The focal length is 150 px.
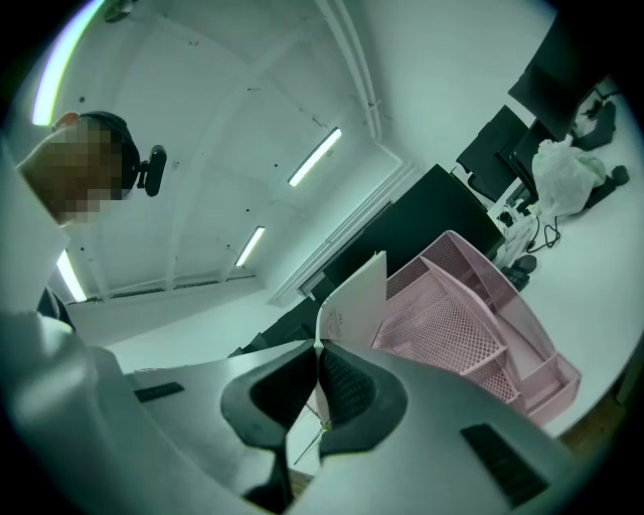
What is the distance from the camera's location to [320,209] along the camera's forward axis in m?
3.367

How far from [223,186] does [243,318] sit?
112.74 inches

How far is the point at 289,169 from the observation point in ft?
8.524

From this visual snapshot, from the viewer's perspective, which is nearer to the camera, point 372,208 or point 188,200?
point 188,200

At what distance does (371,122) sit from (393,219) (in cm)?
286.1

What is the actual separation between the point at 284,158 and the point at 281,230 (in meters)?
1.810

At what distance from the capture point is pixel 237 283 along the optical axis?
3849 millimetres

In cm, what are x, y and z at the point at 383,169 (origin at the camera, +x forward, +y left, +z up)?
(279.0, -128.1, 190.8)

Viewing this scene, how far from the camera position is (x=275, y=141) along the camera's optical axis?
1.966 m

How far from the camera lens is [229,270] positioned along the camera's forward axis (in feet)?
11.221

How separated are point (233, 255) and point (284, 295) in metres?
1.710

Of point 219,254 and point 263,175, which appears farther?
point 219,254

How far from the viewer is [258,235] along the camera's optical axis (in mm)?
2719

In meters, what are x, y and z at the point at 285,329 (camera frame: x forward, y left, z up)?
(1.121, 0.294, -0.544)

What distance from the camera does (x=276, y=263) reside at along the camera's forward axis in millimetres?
4014

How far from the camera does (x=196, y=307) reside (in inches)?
105.28

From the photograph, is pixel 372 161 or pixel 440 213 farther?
pixel 372 161

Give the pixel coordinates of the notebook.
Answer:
[355,295]
